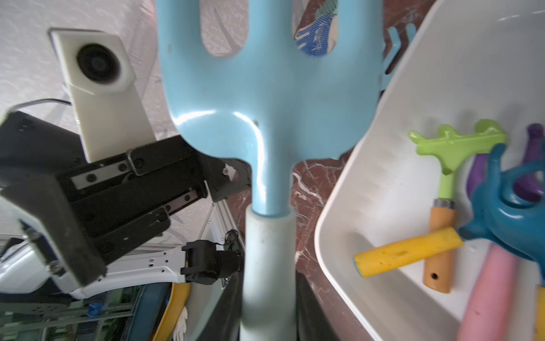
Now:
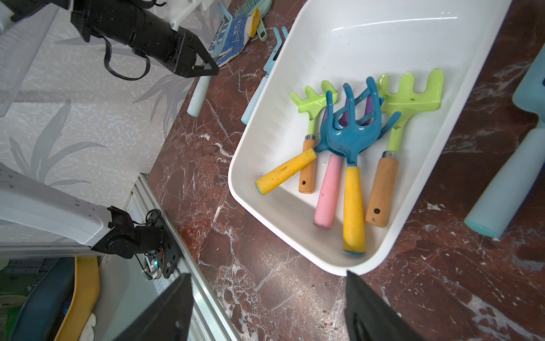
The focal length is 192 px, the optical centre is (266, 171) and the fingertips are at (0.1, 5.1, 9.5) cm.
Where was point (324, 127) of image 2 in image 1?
[479, 195]
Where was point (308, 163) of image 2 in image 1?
[446, 250]
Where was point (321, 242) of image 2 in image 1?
out of view
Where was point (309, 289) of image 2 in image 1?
out of view
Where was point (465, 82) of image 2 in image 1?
out of view
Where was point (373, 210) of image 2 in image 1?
out of view
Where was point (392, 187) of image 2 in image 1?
out of view
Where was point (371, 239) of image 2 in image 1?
out of view
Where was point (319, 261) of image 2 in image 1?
out of view
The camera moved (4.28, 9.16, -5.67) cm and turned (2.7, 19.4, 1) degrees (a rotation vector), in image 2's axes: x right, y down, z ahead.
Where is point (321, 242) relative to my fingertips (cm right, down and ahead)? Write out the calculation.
Same point in image 1: out of view, so can't triangulate
Depth ≈ 25.8 cm
Right of the camera ≈ 7.4 cm
Down from the camera ≈ 8.9 cm
From the fingertips = (right, down, depth) - fingertips = (7.4, 8.9, 25.8) - (0.1, 5.1, 9.5) = (7.3, 3.8, 16.3) cm
Between the fingers? no
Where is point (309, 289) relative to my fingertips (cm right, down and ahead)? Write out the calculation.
Same point in image 1: out of view, so can't triangulate
Depth ≈ 27.5 cm
Right of the camera ≈ 6.2 cm
Down from the camera ≈ 15.8 cm
From the fingertips = (right, down, depth) - fingertips = (6.2, 15.8, 27.5) - (0.1, 5.1, 9.5) = (6.1, 10.7, 18.0) cm
Between the fingers? no
